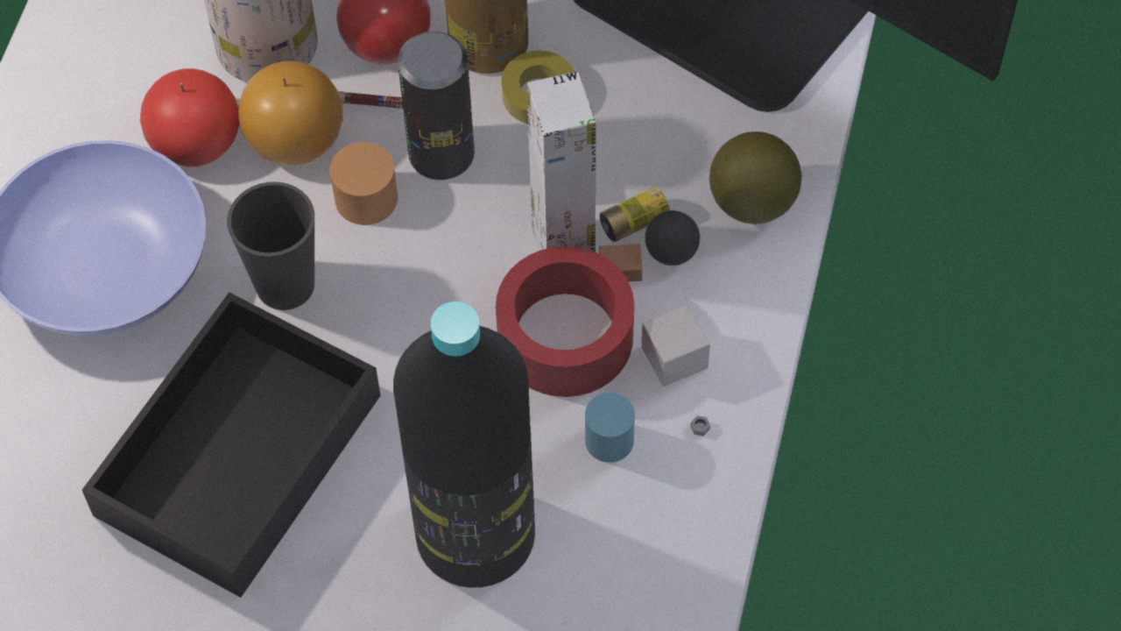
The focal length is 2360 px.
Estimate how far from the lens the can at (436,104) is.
The can at (436,104) lies at roughly 1.79 m from the camera.

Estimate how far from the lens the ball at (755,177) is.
The ball at (755,177) lies at roughly 1.81 m from the camera.

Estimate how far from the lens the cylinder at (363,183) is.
The cylinder at (363,183) lies at roughly 1.84 m from the camera.

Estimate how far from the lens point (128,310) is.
Point (128,310) lies at roughly 1.82 m from the camera.

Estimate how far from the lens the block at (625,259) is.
The block at (625,259) lies at roughly 1.83 m from the camera.

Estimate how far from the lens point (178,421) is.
Point (178,421) lies at roughly 1.78 m from the camera.

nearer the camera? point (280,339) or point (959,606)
The nearer to the camera, of point (280,339) and point (959,606), is point (280,339).

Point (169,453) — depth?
The z-distance from the camera to point (169,453) is 1.76 m.

